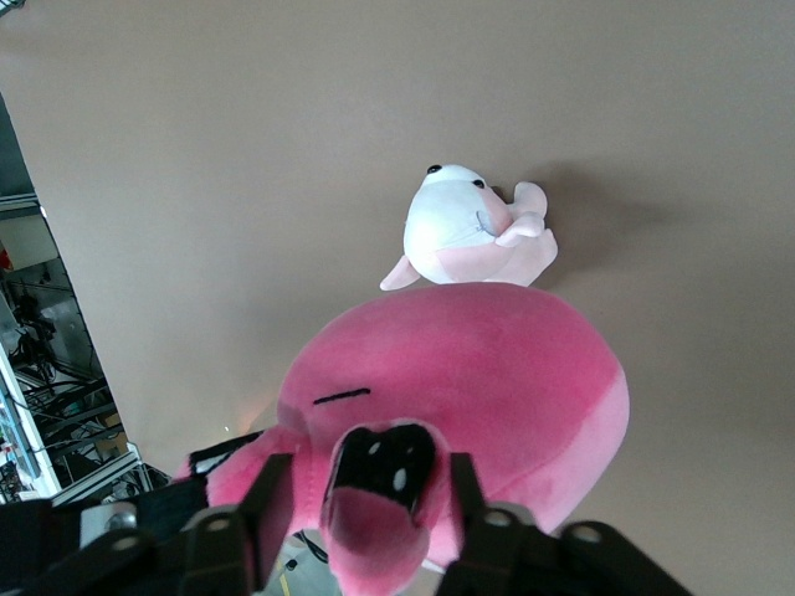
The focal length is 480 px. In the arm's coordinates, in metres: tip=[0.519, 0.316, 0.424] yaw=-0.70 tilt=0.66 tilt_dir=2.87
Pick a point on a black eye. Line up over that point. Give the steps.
Black eye: pixel (478, 184)
Going straight down, the gripper lands at: (368, 474)
Gap right in the image: about -0.108 m, after correcting for the viewing angle (in raw pixels, the point is right of the landing spot)
Gap up in the image: about 0.053 m
Image right, in the arm's axes = (cos(yaw), sin(yaw)) = (cos(-0.70), sin(-0.70)) = (0.765, -0.644)
Image up, in the arm's axes = (-sin(yaw), cos(yaw)) = (0.644, 0.765)
Move = gap right * image right + gap up * image up = -0.108 * (0.765, -0.644) + 0.053 * (0.644, 0.765) = (-0.048, 0.110) m
New position = tip + move = (0.519, 0.316) + (-0.048, 0.110) = (0.471, 0.426) m
Length of the move = sqrt((-0.048)^2 + 0.110^2) = 0.120 m
Lined up already (within 0.02 m)? 0.120 >= 0.02, so no
